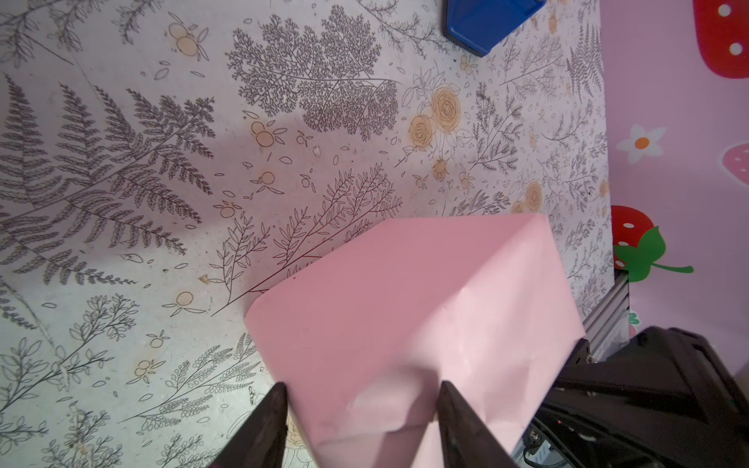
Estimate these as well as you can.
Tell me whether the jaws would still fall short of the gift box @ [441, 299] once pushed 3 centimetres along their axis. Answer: no
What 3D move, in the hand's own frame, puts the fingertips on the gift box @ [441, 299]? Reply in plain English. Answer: In the end effector's own frame, reaching the gift box @ [441, 299] takes a move of 3.0 centimetres right, 2.7 centimetres up and 1.7 centimetres forward.
